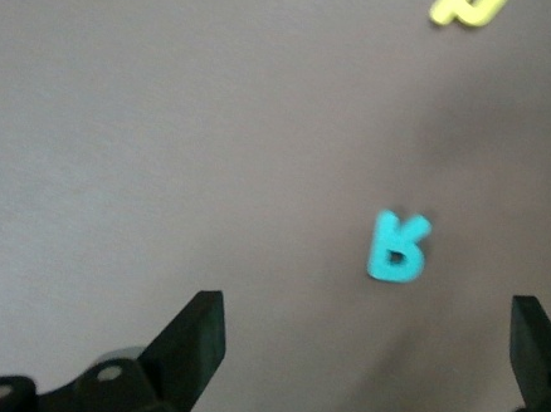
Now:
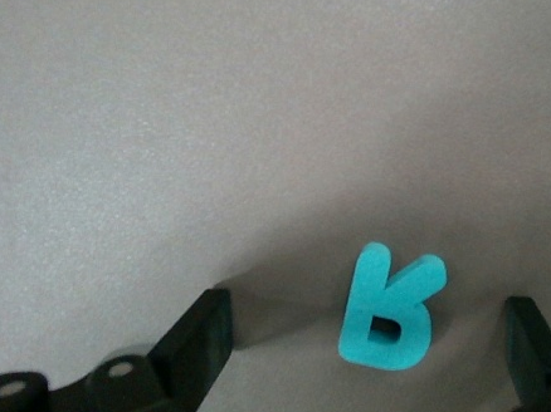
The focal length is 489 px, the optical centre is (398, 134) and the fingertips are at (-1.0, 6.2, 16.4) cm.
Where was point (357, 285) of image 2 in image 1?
[376, 232]
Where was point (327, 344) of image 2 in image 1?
[359, 267]
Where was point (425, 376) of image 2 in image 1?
[422, 285]
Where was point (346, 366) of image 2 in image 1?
[372, 281]
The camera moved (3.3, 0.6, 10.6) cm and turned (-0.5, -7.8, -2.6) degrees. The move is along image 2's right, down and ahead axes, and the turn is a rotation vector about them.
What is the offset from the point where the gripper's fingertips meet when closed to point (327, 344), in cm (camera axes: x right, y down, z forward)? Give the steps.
Match in image 1: (359, 267)
Lens distortion: small
Corrected for the turn = (359, 267) rotated by (0.5, 7.8, 2.6) degrees = (420, 262)
Shift in x = 420 - 327 = 93 px
Pixels from centre = 420 - 398 = 22 px
Depth = (focal length · move right - pixels from centre · move ahead) / shift = (489 · 3.3 - 22 · 10.6) / 93 = (1613.7 - 233.2) / 93 = 1380.5 / 93 = 14.8 cm
Right of the camera = (x - centre x) · depth / focal length = (327 - 398) · 14.8 / 489 = -2.1 cm
Down from the camera = (y - centre y) · depth / focal length = (344 - 134) · 14.8 / 489 = 6.4 cm
Offset = (right, down, depth) - fingertips = (-2.1, 6.4, 14.8) - (-1.0, 6.2, 16.4) = (-1.1, 0.2, -1.6) cm
If I closed now, would that point be between the fingertips? yes
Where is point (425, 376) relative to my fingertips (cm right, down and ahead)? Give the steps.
Match in image 1: (422, 285)
Lens distortion: small
Corrected for the turn = (422, 285) rotated by (0.5, 7.8, 2.6) degrees = (482, 285)
Shift in y = 285 - 376 = -91 px
Pixels from centre = 285 - 134 = 151 px
Depth = (focal length · move down - pixels from centre · move ahead) / shift = (489 · 0.6 - 151 · 10.6) / (-91) = (293.4 - 1600.6) / (-91) = -1307.2 / (-91) = 14.4 cm
Right of the camera = (x - centre x) · depth / focal length = (425 - 398) · 14.4 / 489 = 0.8 cm
Down from the camera = (y - centre y) · depth / focal length = (376 - 134) · 14.4 / 489 = 7.1 cm
Offset = (right, down, depth) - fingertips = (0.8, 7.1, 14.4) - (-1.0, 6.2, 16.4) = (1.8, 0.9, -2.0) cm
If I closed now, would that point be between the fingertips? yes
